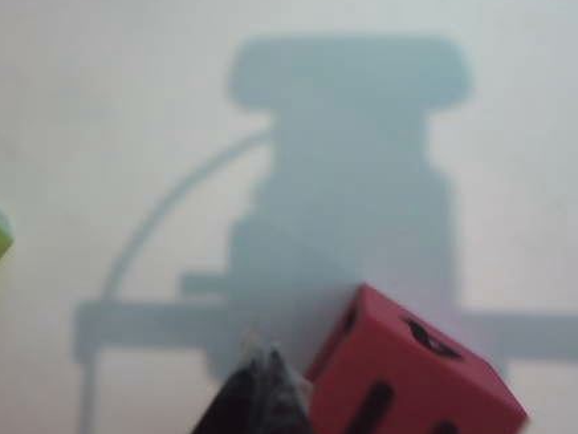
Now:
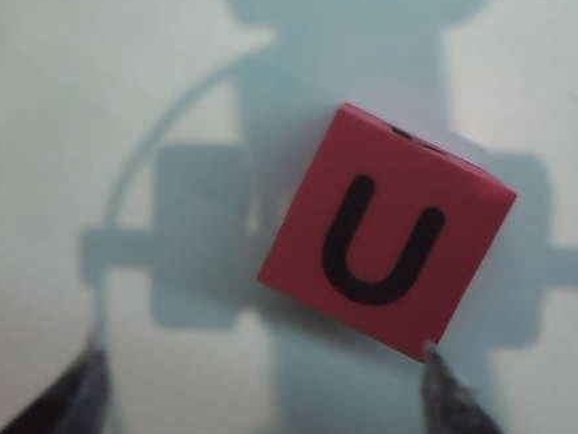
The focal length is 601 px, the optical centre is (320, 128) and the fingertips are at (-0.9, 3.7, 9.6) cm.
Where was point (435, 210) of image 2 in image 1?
[449, 424]
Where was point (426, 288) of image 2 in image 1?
out of view
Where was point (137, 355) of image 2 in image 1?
out of view
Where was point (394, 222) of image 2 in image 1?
[408, 432]
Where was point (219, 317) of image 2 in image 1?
out of view
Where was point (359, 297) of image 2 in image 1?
out of view
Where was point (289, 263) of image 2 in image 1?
out of view
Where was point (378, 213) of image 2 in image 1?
[394, 422]
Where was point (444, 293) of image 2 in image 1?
out of view
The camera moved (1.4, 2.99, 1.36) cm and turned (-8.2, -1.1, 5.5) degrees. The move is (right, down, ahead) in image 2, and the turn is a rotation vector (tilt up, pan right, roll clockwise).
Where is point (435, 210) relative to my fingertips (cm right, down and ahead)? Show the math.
Match in image 1: (449, 424)
Lens distortion: small
With the camera's turn undone = (449, 424) rotated by (8.2, 1.1, -5.5) degrees = (476, 311)
Shift in y = 311 - 210 = 101 px
Pixels from centre = 311 - 128 = 183 px
Depth = (focal length * move down - pixels from centre * move ahead) / shift = (601 * 2.99 - 183 * 1.36) / 101 = (1796.99 - 248.88) / 101 = 1548.11 / 101 = 15.3 cm
Right of the camera = (x - centre x) * depth / focal length = (435 - 320) * 15.3 / 601 = 2.9 cm
Down from the camera = (y - centre y) * depth / focal length = (210 - 128) * 15.3 / 601 = 2.1 cm
From the fingertips = (right, down, depth) - fingertips = (2.9, 2.1, 15.3) - (-0.9, 3.7, 9.6) = (3.8, -1.6, 5.7) cm
If I closed now, would that point be between the fingertips? no
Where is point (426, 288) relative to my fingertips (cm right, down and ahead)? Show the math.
Match in image 1: out of view, so can't triangulate
Depth by eye ~ 15.7 cm
Right of the camera = (x - centre x) * depth / focal length = (426 - 320) * 15.7 / 601 = 2.8 cm
Down from the camera = (y - centre y) * depth / focal length = (288 - 128) * 15.7 / 601 = 4.2 cm
From the fingertips = (right, down, depth) - fingertips = (2.8, 4.2, 15.7) - (-0.9, 3.7, 9.6) = (3.7, 0.5, 6.1) cm
If I closed now, would that point be between the fingertips? no
